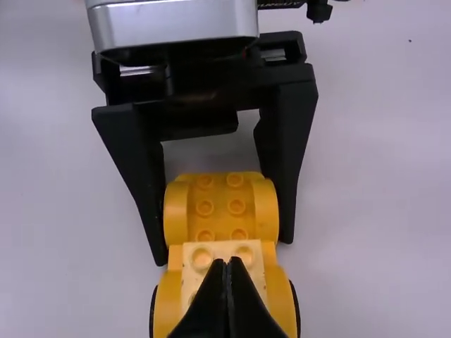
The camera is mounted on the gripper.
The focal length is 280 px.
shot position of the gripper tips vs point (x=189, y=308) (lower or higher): Higher.
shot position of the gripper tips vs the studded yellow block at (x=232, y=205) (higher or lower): Lower.
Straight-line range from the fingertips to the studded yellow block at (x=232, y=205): 4.9 centimeters.
